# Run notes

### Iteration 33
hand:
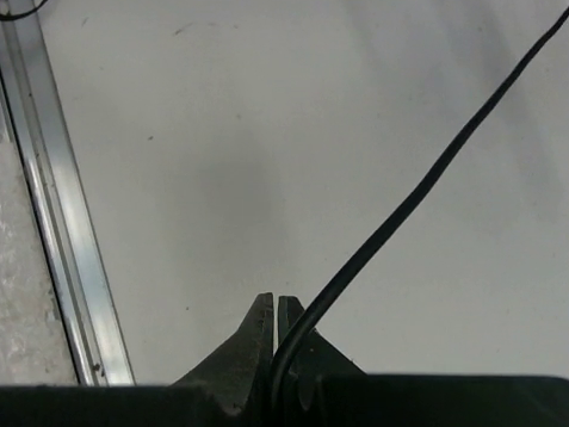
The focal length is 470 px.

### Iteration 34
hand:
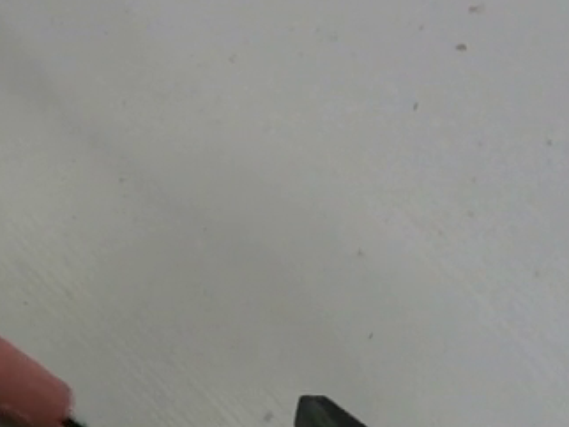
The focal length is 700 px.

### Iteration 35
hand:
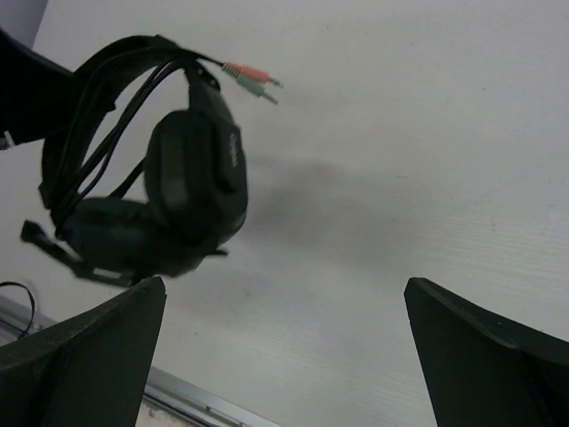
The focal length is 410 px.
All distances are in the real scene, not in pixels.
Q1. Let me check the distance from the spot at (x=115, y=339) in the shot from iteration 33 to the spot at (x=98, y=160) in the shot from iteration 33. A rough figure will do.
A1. 15 cm

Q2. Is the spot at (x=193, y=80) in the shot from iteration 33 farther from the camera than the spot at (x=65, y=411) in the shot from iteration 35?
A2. yes

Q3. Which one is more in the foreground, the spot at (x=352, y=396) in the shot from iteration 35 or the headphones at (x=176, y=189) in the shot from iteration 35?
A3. the headphones at (x=176, y=189) in the shot from iteration 35

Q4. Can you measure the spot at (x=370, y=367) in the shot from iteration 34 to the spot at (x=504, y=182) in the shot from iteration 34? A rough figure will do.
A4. 13 cm

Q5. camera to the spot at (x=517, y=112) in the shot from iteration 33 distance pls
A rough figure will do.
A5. 53 cm

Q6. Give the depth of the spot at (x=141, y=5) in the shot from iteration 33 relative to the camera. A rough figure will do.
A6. 43 cm

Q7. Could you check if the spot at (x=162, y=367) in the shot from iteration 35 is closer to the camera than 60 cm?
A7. yes

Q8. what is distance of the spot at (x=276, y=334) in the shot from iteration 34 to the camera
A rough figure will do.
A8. 33 cm

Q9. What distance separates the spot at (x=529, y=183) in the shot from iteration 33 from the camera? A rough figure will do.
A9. 52 cm

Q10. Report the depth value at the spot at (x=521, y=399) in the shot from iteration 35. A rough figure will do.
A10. 8 cm

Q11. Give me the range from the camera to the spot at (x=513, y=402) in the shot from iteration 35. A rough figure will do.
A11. 8 cm

